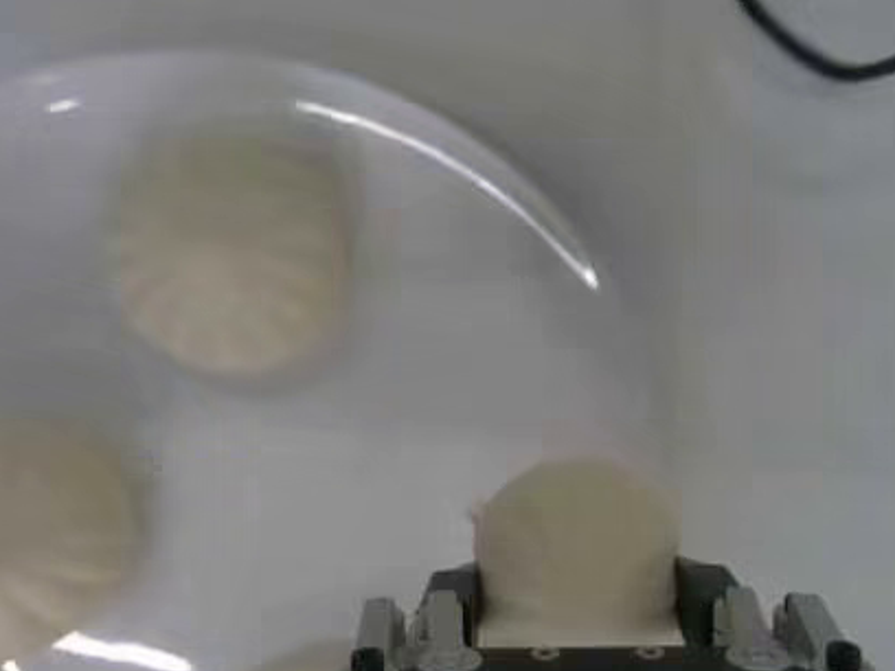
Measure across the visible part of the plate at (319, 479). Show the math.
Actual span: about 22.1 cm
Edge pixels: (250, 58), (250, 669)
Apparent span = 669 - 58 = 611 px
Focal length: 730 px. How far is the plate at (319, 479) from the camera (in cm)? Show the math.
Distance from the camera = focal length * actual span / apparent span = 730 * 22.1 / 611 = 26.4 cm
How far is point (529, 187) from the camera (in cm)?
27.5
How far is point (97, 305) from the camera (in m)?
0.250
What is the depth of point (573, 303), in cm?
28.6
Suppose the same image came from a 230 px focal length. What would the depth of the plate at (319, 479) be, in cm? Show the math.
Distance from the camera = focal length * actual span / apparent span = 230 * 22.1 / 611 = 8.3 cm
